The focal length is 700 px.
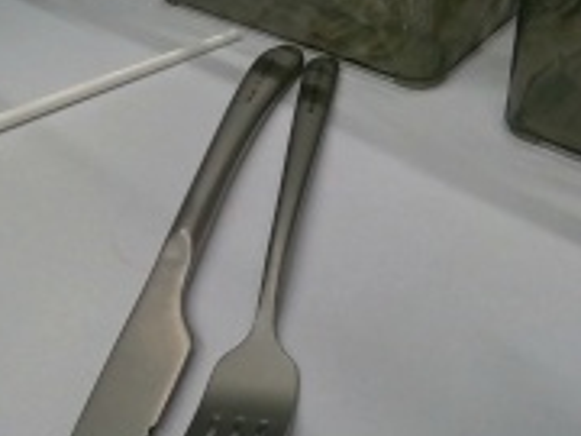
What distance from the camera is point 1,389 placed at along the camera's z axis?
183 millimetres

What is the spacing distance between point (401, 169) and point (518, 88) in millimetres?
42

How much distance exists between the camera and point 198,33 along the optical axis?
0.303 meters

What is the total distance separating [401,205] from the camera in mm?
216

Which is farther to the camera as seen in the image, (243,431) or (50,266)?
(50,266)

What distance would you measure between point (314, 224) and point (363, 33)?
8.1cm

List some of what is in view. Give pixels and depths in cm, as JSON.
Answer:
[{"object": "fork", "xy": [263, 363], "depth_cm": 17.9}]

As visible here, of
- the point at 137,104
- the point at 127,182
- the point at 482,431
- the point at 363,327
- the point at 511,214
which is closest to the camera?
the point at 482,431

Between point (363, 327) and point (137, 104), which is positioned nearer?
point (363, 327)

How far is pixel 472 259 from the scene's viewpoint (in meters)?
0.197

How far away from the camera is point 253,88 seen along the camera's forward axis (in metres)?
0.262

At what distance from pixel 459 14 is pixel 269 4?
0.246ft

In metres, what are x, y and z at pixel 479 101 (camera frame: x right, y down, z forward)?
(0.063, -0.039, 0.247)

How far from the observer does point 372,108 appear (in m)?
0.251

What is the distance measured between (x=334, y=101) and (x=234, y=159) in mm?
45

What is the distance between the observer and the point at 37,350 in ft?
0.629

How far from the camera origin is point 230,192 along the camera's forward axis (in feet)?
0.752

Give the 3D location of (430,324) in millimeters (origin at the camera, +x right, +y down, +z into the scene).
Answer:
(36, 28, 183)
